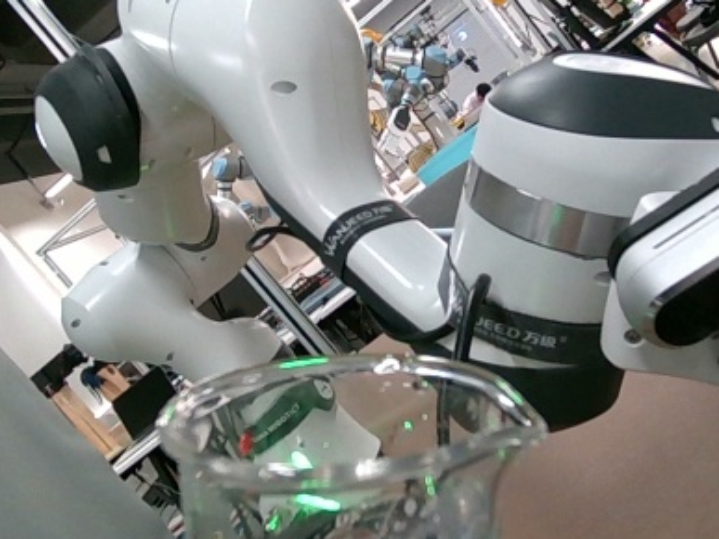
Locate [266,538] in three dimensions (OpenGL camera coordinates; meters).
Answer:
(-0.013, -0.038, -0.104)

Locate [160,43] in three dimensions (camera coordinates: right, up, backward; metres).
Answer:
(-0.134, 0.154, -0.497)

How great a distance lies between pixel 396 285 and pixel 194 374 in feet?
1.592

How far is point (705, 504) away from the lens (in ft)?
1.426

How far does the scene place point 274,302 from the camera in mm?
1502

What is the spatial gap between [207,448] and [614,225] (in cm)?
21.7

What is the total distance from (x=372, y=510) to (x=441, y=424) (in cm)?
3.8

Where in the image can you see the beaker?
(353, 519)

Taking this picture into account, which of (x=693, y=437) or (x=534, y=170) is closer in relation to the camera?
(x=534, y=170)

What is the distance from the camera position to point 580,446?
23.39 inches

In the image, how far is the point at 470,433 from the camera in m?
0.135

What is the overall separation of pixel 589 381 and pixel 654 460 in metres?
0.216

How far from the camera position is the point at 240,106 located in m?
0.455

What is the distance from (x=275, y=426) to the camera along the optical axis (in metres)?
0.139

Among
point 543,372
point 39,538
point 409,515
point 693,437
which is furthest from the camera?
point 39,538

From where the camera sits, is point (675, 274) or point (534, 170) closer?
point (675, 274)

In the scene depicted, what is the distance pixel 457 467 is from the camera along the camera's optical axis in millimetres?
105

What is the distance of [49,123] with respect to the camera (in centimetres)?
56.4
